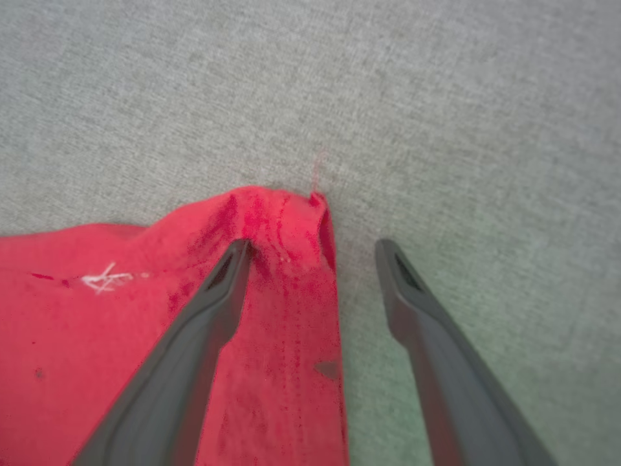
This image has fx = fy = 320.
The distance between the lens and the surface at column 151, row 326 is 109 mm.
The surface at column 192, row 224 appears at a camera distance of 106 mm.
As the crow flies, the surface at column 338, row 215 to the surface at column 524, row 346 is 73 mm.
